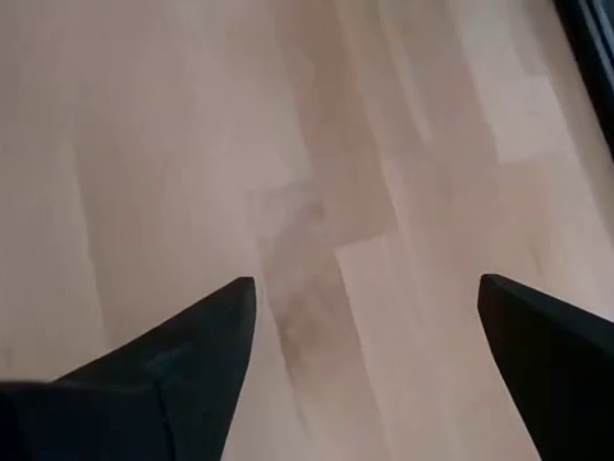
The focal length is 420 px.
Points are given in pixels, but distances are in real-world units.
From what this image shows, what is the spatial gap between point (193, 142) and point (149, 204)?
48mm

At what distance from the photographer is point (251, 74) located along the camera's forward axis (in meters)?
0.284

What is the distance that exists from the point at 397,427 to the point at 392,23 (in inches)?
11.23

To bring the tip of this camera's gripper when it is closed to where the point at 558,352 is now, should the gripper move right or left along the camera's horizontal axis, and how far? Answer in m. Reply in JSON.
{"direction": "right", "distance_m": 0.031}

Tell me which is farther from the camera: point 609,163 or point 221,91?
point 609,163

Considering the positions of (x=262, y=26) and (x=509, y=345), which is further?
(x=262, y=26)

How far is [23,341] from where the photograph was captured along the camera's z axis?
0.230m

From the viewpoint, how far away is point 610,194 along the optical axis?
1.039 ft

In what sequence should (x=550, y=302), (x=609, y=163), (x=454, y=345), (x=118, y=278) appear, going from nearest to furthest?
(x=550, y=302), (x=118, y=278), (x=454, y=345), (x=609, y=163)

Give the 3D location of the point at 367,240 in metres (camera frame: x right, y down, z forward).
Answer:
(0.041, 0.006, 0.275)

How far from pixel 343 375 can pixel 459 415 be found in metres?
0.082

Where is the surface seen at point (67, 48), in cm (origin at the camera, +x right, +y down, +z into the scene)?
(-15.1, -11.5, 26.6)

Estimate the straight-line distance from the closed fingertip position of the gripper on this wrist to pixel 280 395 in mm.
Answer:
163

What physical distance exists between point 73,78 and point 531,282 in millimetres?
335

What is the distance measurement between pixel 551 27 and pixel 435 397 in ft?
1.029

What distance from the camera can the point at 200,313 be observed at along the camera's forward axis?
0.083 metres

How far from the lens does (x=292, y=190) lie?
0.273m

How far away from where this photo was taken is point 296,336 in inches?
10.06

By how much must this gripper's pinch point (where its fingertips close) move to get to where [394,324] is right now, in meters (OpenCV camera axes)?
(0.042, 0.042, 0.159)

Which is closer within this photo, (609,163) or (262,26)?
(262,26)

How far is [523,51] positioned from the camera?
328 millimetres

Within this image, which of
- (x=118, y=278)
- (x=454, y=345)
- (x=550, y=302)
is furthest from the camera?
(x=454, y=345)

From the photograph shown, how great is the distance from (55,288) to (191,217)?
84 mm

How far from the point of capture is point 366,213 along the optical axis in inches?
10.98

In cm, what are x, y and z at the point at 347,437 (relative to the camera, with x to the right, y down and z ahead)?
(2.5, 12.5, 24.9)

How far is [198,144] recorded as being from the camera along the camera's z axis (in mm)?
268

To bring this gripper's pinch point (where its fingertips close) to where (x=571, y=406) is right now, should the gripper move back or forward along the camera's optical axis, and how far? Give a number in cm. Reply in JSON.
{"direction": "back", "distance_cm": 3.7}
